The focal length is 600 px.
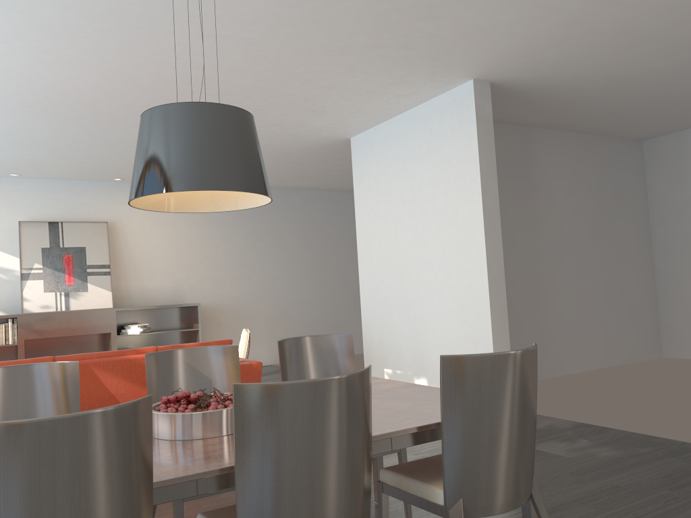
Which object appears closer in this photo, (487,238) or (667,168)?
(487,238)

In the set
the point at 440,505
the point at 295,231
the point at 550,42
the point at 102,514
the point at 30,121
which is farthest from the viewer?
the point at 295,231

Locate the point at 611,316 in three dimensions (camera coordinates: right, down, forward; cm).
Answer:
(359, 85, 806)

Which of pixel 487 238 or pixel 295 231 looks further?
pixel 295 231

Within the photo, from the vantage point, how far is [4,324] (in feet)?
26.1

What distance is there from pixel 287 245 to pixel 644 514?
8.40m

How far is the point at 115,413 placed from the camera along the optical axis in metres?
1.45

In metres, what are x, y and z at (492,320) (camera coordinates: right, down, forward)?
(1.37, 0.62, 5.55)

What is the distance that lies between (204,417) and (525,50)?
4.23m

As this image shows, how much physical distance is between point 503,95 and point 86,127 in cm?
446

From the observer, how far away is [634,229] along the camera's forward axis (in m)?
8.49

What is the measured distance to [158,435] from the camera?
7.19 ft

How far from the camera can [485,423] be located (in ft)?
6.84

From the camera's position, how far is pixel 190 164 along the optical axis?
7.11 feet

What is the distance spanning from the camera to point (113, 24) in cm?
414

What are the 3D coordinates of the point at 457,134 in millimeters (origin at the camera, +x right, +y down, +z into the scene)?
(1104, -1172, 5878)

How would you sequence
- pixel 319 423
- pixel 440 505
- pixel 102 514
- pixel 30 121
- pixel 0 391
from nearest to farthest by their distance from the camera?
pixel 102 514 → pixel 319 423 → pixel 440 505 → pixel 0 391 → pixel 30 121

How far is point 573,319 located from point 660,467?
13.4ft

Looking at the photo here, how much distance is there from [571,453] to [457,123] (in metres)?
3.22

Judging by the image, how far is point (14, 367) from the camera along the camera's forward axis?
271cm

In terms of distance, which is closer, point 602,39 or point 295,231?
point 602,39

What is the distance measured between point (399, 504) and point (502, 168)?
192 inches

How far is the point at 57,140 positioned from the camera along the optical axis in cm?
692
